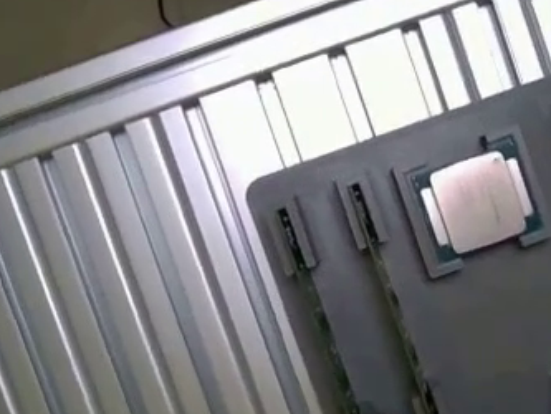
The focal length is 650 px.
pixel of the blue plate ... not in the image
the spot at 348,356 camera distance ... 32 cm
real distance the spot at 57,32 to the spot at 162,242 ... 102 cm
the spot at 48,98 / the table slats at 240,129 distance ... 10 cm
